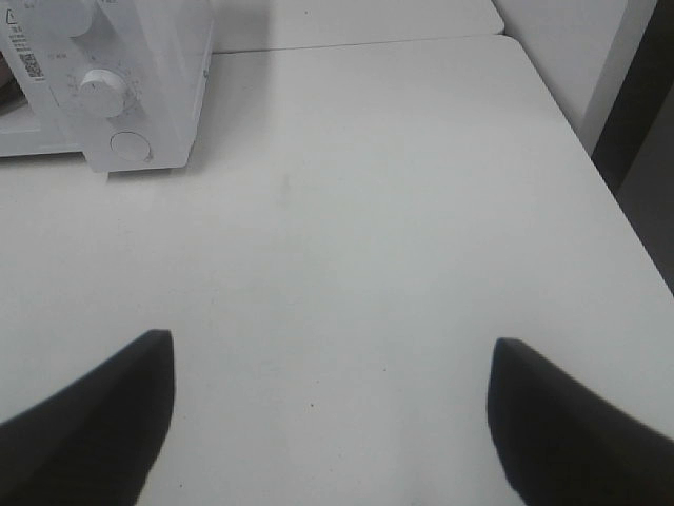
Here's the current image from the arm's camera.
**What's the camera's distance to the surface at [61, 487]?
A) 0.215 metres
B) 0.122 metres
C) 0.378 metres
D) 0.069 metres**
D

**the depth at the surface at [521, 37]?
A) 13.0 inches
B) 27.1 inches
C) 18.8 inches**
B

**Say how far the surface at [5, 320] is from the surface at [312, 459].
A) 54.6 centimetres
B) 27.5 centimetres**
B

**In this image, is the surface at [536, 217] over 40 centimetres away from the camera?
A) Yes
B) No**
A

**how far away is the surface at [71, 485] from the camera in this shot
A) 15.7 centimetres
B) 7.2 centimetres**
B

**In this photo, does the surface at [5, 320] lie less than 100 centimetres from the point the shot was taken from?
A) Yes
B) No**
A

